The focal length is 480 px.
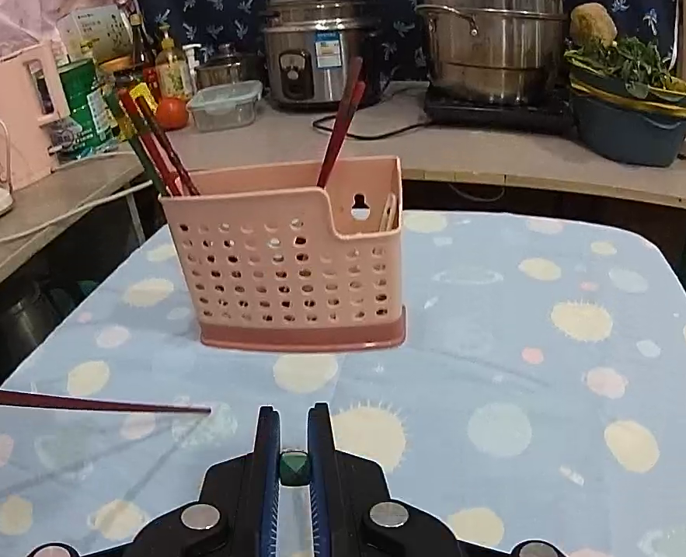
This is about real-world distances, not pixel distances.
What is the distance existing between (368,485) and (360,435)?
25.0cm

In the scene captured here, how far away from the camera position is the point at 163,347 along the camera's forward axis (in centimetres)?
42.4

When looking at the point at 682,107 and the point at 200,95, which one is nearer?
the point at 682,107

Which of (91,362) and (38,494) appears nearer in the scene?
(38,494)

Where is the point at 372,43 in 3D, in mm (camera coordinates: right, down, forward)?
(71, -495, 933)

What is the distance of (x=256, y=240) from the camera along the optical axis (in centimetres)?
35.9

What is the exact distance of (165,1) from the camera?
115.6 cm

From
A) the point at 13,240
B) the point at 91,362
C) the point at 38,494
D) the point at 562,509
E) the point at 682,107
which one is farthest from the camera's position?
the point at 682,107

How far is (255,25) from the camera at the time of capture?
1.172 meters

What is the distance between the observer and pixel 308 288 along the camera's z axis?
38.2 cm

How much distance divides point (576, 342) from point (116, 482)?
38.8 cm

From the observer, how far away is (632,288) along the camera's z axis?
445mm

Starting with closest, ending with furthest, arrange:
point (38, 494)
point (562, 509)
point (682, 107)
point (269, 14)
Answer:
point (562, 509)
point (38, 494)
point (682, 107)
point (269, 14)

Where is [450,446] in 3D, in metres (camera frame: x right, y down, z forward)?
(0.075, 0.113, 0.309)

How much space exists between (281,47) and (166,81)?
353 mm

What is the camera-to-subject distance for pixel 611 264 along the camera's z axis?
488 mm

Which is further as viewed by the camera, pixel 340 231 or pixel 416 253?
pixel 416 253

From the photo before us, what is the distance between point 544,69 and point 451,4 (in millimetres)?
203

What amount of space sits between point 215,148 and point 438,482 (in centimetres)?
70.8

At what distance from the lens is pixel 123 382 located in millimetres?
386

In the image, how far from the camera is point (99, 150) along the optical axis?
879 millimetres

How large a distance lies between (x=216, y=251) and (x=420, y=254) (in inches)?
9.55

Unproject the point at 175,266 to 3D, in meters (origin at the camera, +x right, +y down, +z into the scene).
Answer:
(-0.202, -0.016, 0.557)
